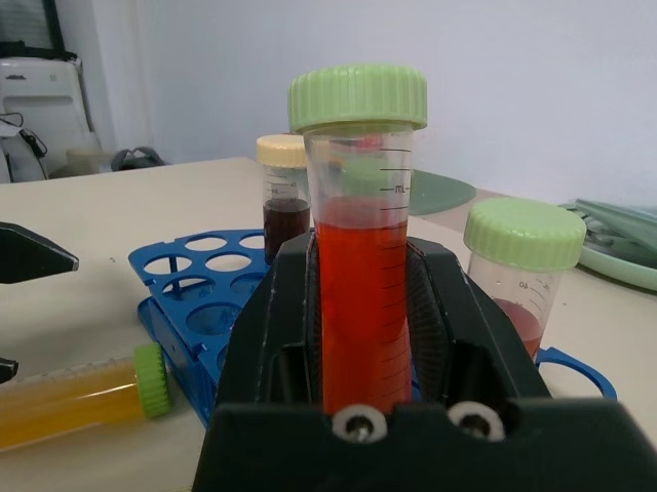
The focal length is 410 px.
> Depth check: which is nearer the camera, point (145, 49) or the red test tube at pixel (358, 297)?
red test tube at pixel (358, 297)
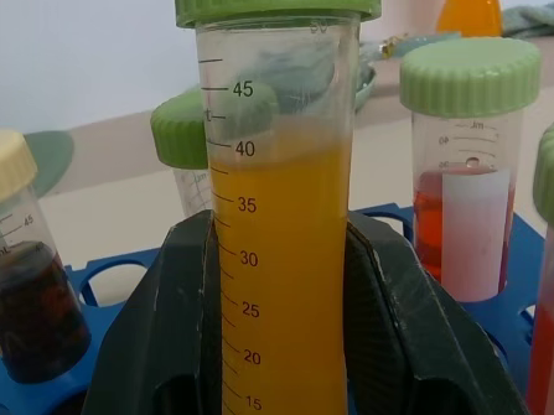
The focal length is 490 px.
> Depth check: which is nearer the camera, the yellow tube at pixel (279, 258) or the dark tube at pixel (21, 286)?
yellow tube
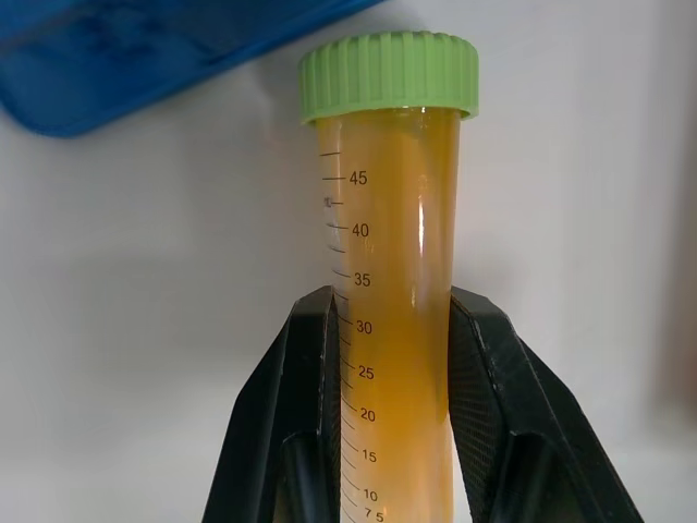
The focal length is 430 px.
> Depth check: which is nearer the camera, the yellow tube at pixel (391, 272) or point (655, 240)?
yellow tube at pixel (391, 272)
